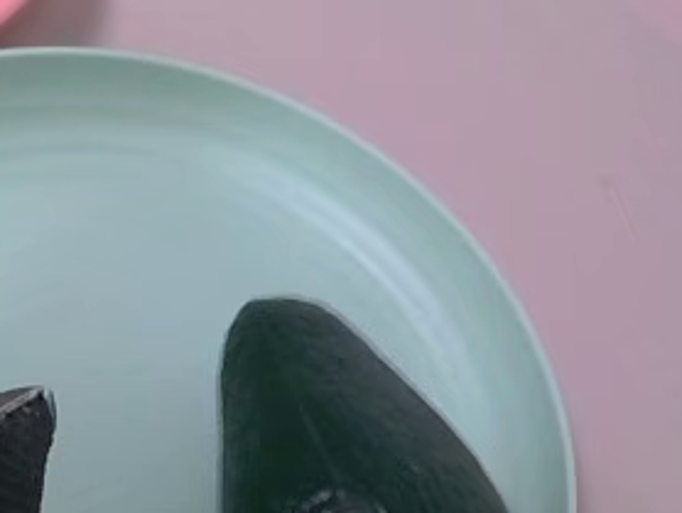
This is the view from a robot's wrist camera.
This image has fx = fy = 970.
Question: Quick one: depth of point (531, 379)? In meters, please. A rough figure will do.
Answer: 0.24 m

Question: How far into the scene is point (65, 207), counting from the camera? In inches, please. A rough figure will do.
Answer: 9 in

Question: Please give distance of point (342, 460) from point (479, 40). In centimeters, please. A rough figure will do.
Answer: 23 cm

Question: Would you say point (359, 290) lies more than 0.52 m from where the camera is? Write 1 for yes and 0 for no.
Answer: 0

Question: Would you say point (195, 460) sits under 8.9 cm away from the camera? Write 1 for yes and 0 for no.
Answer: 0

